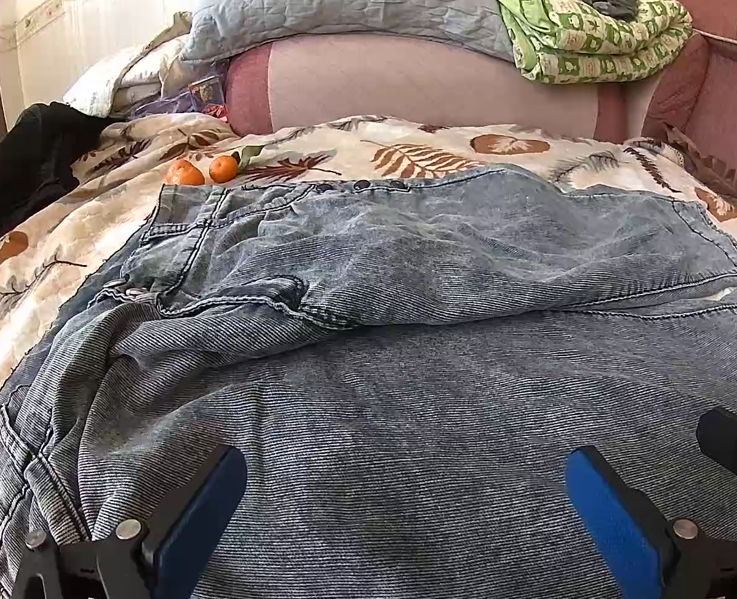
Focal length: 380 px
Looking through the camera, the point at (521, 120) is about sixty-one centimetres away.
The point at (258, 354) lies at a distance from the point at (521, 120) of about sixty-seven centimetres.
The Euclidean distance from the point at (683, 190) to the point at (702, 291) measures thirty-five centimetres.
Between the point at (161, 311) and the point at (688, 197), the one lying at greater depth is the point at (688, 197).
The range from the camera to the point at (258, 354) is sixteen centimetres.
